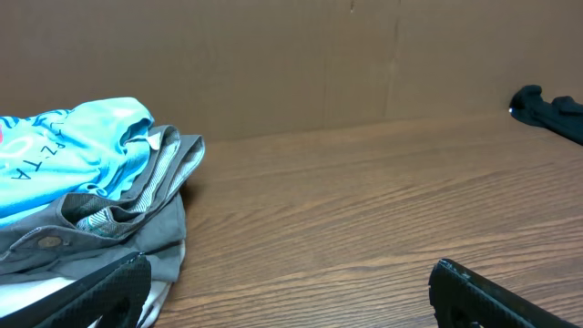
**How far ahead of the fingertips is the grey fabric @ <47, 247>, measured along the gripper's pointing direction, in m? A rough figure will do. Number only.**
0.11

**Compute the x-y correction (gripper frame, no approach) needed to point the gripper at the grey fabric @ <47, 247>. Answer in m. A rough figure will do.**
0.20 to the left and 0.09 down

